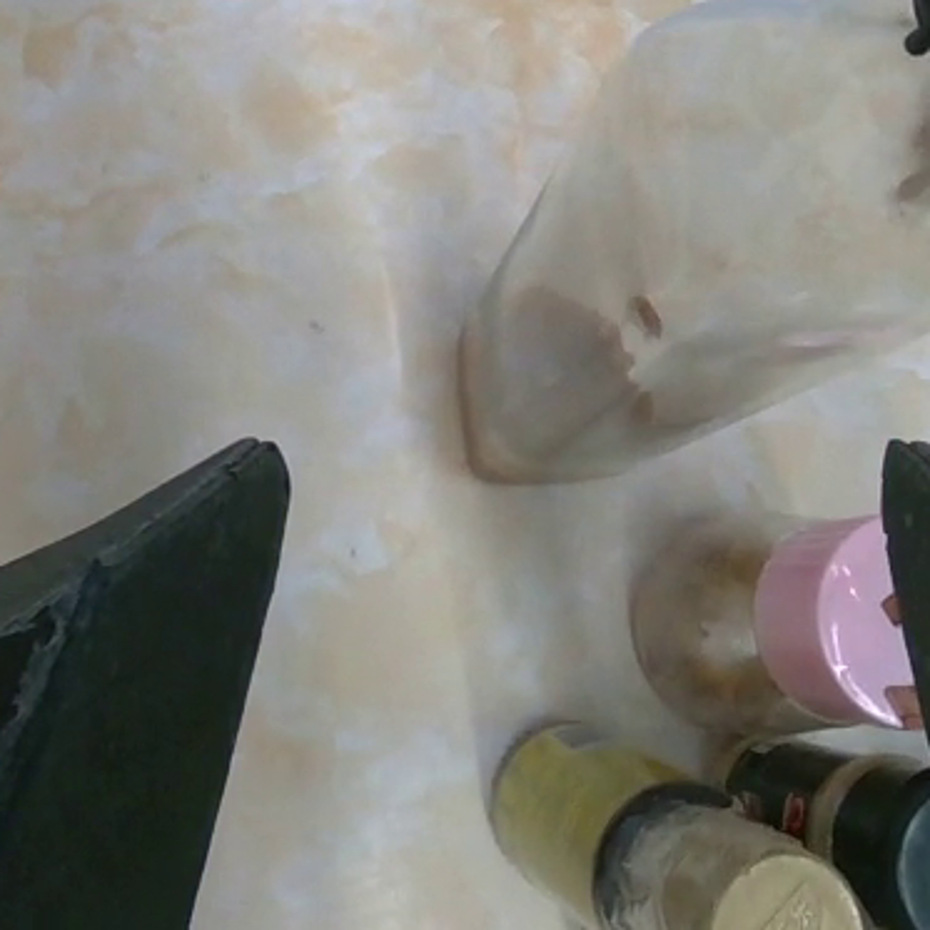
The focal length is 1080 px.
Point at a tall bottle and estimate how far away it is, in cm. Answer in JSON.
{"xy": [751, 208], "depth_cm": 15.0}
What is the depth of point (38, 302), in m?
0.309
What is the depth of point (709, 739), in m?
0.325
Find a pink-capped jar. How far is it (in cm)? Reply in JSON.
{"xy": [814, 619], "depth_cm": 23.2}
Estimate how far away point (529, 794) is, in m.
0.270
